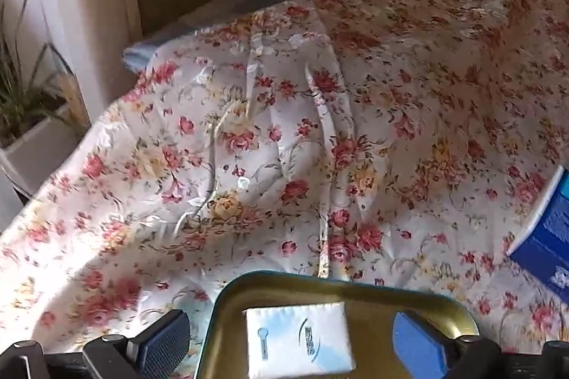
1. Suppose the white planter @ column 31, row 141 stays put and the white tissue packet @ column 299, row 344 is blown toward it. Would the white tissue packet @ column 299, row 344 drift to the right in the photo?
no
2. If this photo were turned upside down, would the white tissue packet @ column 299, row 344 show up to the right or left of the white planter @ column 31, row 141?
left
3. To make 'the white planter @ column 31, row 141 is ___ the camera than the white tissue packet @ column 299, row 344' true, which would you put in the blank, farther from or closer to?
farther from
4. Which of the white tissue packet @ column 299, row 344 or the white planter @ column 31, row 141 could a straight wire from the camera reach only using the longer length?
the white planter
